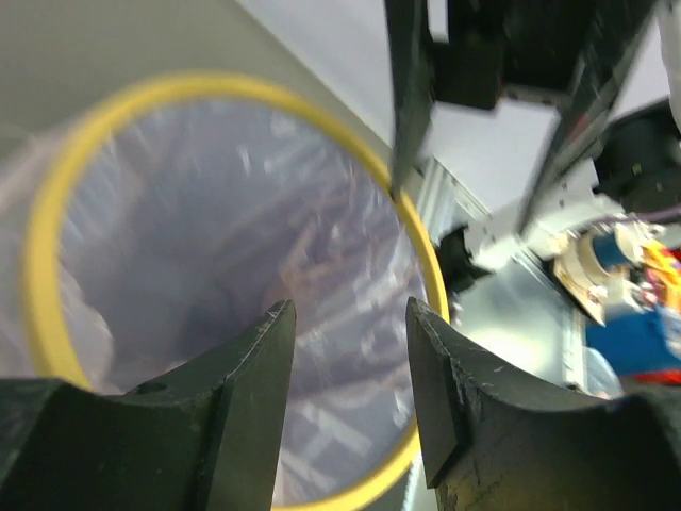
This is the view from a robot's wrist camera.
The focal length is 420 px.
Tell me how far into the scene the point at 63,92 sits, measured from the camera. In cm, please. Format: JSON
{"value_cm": 46.2}
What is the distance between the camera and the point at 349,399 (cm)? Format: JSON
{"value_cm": 26.5}
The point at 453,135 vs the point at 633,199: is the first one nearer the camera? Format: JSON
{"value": false}
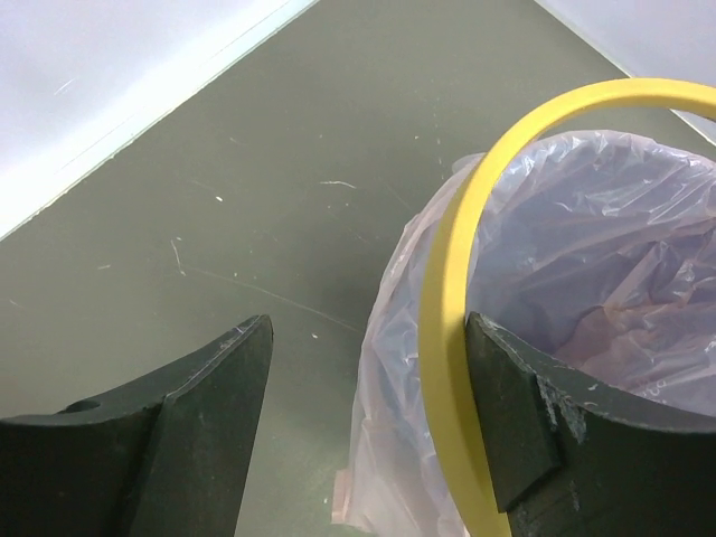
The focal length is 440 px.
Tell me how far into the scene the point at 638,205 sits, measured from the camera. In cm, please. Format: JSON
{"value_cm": 26.2}
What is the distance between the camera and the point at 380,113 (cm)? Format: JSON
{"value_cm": 55.3}
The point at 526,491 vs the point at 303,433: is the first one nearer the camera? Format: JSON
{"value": true}
